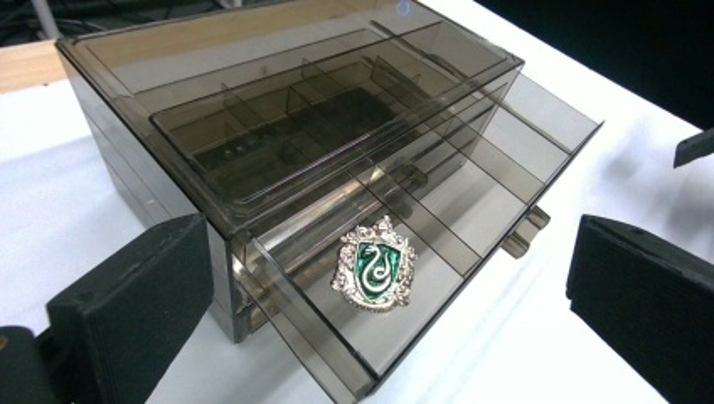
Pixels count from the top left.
The estimated depth of pixel [90, 202] from the camera is 23.0 cm.
The estimated depth of pixel [398, 270] from the camera is 15.2 cm.
The estimated depth of pixel [603, 313] from the camera is 7.9 cm.
The estimated depth of pixel [632, 376] from the camera is 23.9 cm.
The estimated depth of pixel [634, 196] from the camera is 36.2 cm.
